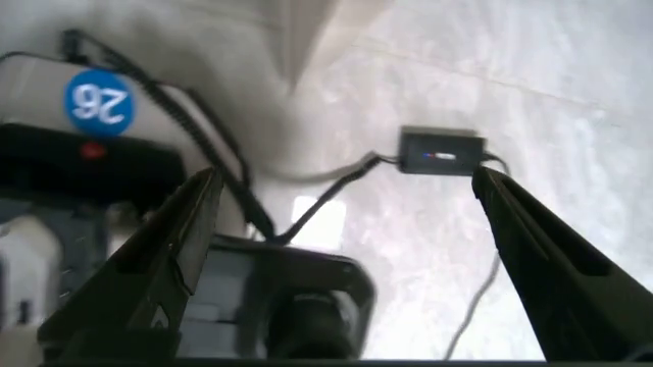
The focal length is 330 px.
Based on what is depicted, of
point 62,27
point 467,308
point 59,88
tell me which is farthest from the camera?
point 467,308

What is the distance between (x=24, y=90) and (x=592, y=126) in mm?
1241

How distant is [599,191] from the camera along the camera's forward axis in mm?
959

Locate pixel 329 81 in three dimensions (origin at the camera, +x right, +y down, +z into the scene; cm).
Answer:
(0.9, -23.7, 77.9)

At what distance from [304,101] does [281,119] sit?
70 mm

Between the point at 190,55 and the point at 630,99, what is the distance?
3.727 feet

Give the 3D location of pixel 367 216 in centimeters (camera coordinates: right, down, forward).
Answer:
(11.0, 8.8, 86.2)

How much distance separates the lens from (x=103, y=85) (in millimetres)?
496

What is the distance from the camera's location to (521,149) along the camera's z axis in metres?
0.891

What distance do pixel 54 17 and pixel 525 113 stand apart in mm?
1099

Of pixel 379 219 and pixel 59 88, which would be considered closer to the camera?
pixel 59 88

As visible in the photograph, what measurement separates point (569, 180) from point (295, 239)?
78.6 cm

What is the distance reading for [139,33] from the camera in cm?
69.6

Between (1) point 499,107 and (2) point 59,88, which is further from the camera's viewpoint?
(1) point 499,107

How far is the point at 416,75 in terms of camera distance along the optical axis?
0.806 m

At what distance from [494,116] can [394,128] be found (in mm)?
269

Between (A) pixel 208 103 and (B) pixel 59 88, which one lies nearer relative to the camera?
(B) pixel 59 88

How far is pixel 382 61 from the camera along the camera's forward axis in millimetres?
787

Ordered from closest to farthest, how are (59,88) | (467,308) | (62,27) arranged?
(59,88) < (62,27) < (467,308)

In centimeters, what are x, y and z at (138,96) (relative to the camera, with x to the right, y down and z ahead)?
(-28.5, -13.2, 50.7)

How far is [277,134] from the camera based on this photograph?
2.595 feet

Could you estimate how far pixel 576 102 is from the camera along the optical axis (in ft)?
2.896

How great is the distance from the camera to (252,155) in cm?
79.5
